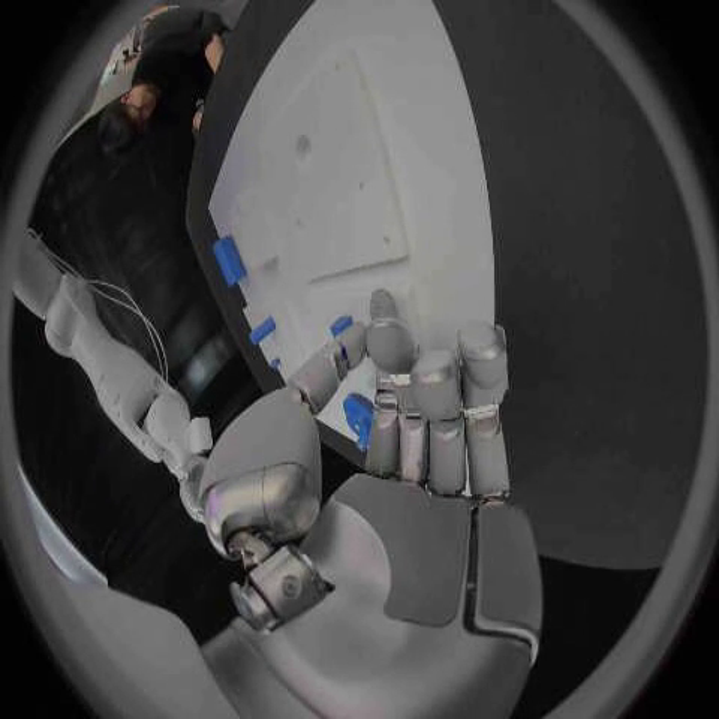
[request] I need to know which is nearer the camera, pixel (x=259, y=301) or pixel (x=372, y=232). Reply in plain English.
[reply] Pixel (x=372, y=232), it seems.
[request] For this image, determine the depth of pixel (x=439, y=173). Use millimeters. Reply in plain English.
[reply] Approximately 84 millimetres.
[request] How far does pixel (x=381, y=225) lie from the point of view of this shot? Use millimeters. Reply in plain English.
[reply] I'd say 112 millimetres.
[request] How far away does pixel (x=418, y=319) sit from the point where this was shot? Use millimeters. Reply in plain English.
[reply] Roughly 137 millimetres.
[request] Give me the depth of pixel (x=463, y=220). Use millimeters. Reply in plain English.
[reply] That's 90 millimetres.
